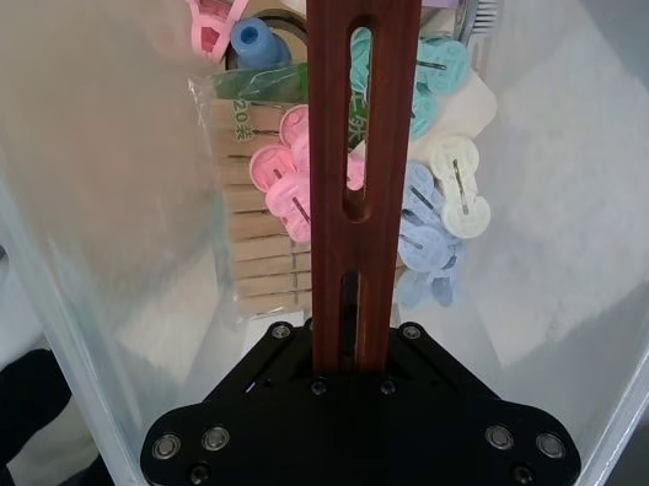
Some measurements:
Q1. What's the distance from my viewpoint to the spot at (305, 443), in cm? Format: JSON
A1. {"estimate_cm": 11.1}

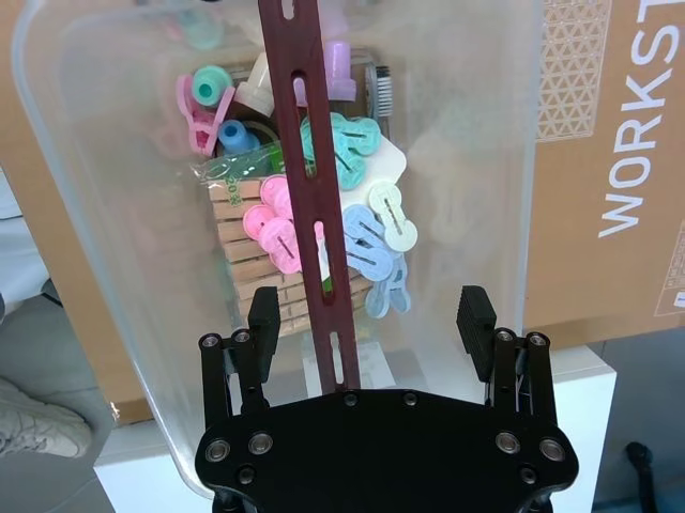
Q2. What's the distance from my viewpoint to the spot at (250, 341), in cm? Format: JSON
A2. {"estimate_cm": 15.3}

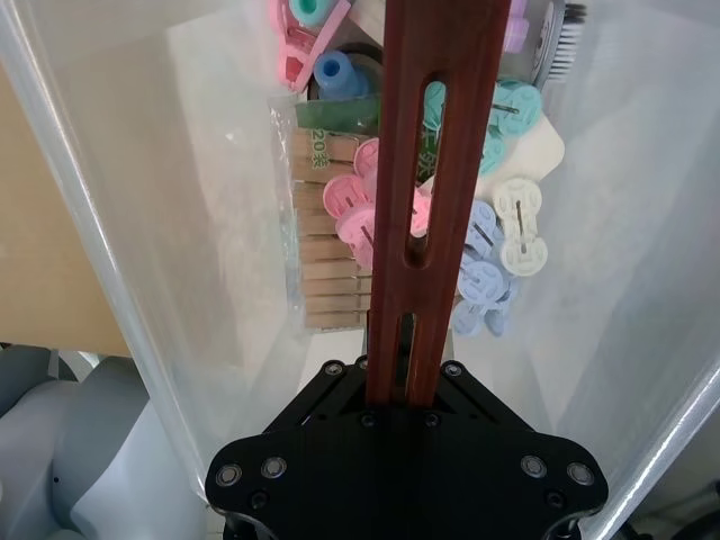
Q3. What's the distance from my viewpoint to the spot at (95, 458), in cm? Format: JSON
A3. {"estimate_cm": 48.5}

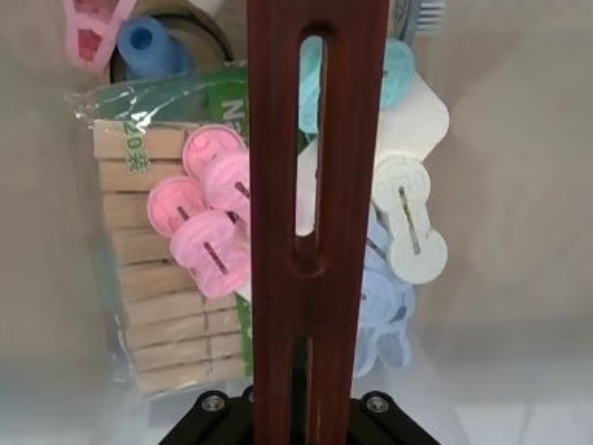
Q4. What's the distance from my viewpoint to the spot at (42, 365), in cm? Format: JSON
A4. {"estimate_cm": 38.1}

